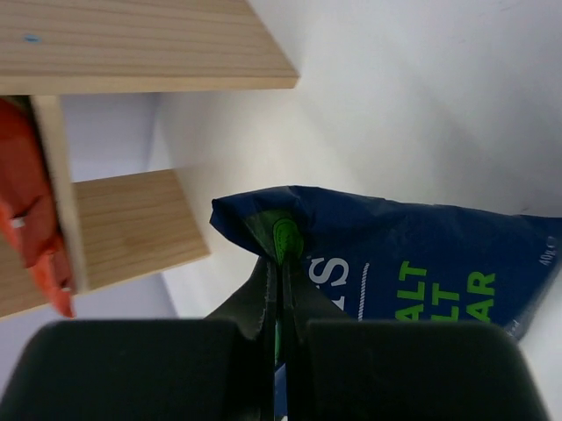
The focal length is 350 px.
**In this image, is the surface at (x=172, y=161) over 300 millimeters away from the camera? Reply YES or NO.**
YES

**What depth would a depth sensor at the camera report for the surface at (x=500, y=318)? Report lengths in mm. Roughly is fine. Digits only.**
157

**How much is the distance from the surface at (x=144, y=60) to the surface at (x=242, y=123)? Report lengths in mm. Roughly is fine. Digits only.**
186

